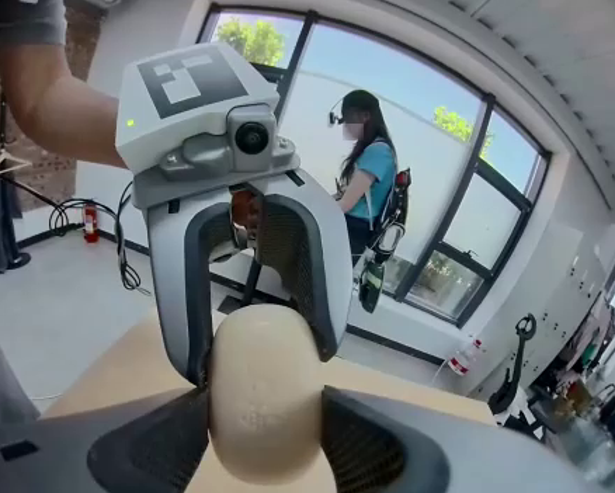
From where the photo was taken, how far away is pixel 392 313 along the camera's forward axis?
6.389 ft

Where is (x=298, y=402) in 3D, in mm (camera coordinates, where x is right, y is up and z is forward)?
(-2, -61, 71)

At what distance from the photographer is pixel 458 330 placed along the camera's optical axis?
6.900ft

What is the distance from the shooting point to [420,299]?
2.221m

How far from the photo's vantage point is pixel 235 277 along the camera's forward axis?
1.842 metres

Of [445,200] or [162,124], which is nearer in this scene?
[162,124]

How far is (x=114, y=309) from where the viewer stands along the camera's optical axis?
45.70 inches

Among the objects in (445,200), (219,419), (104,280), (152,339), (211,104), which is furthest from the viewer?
(445,200)

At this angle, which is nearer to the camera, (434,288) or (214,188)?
(214,188)

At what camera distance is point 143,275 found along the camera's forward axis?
155.8 cm

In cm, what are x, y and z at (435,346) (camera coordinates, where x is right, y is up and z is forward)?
(140.6, -98.9, 199.5)

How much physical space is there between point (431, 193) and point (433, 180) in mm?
113

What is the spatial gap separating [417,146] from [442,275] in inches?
50.67

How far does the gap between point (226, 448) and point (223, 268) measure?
6.277ft

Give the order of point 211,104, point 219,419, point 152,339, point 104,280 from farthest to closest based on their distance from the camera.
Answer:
point 104,280 > point 152,339 > point 211,104 > point 219,419

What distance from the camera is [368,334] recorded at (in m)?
1.995

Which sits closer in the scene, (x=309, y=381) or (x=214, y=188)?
(x=309, y=381)

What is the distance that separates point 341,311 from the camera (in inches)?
4.14

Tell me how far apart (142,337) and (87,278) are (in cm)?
184.6

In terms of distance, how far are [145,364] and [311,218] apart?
0.385 m

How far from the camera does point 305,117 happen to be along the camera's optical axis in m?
1.748

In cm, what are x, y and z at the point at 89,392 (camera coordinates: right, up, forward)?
(-33.3, -21.6, 17.1)

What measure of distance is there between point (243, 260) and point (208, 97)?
1780 millimetres
